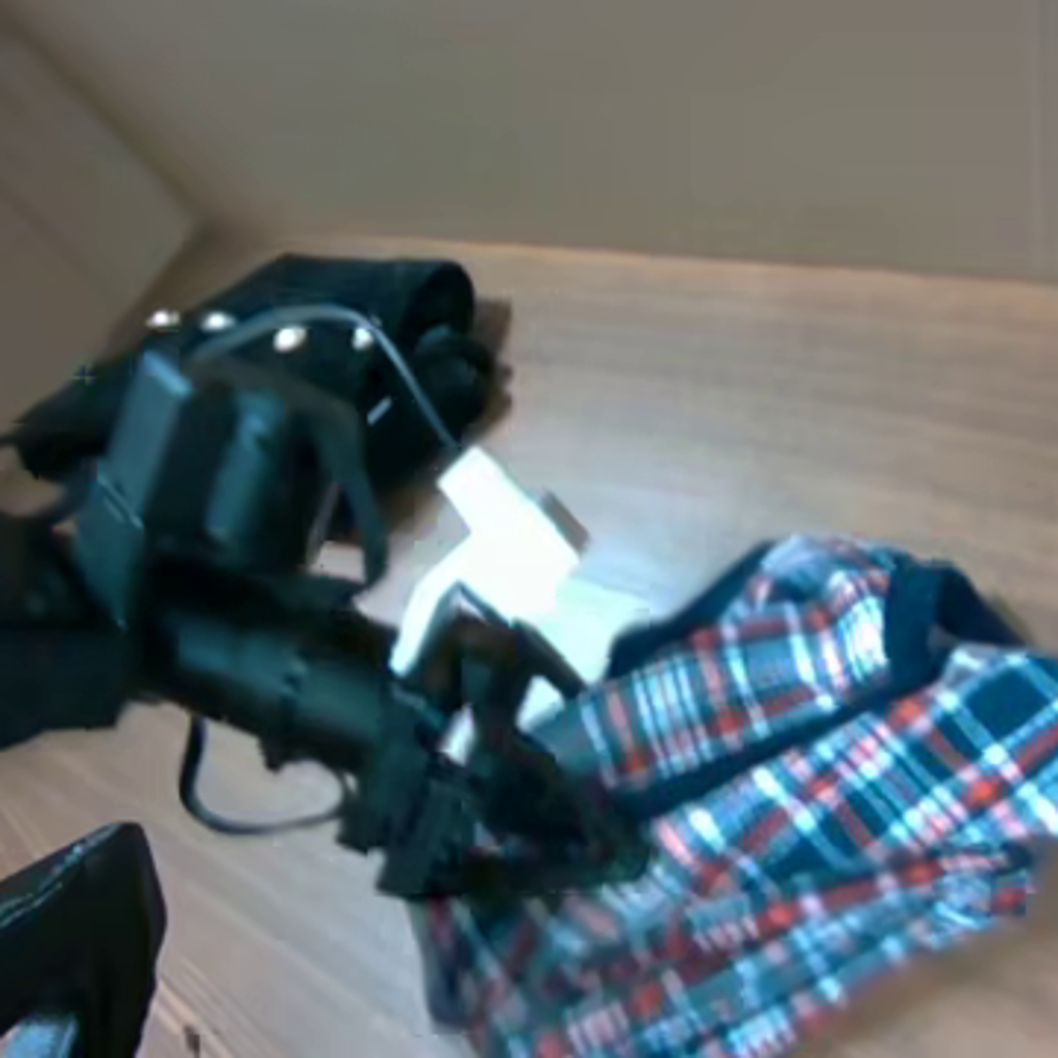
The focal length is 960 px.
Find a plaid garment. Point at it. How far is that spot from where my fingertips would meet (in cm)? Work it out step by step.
Where the fingertips would meet: at (637, 877), depth ≈ 9.5 cm
Plaid garment: at (847, 794), depth ≈ 33.0 cm
Forward = object depth - fingertip depth = 33.0 - 9.5 = 23.5 cm
Right of the fingertips ≈ 7.2 cm
Down from the fingertips ≈ 5.8 cm
Straight-line distance = √(forward² + right² + down²) = √(23.5² + 7.2² + 5.8²) = 25.3 cm
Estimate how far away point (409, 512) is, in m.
0.60
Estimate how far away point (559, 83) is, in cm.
54.6
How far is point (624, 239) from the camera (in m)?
0.64
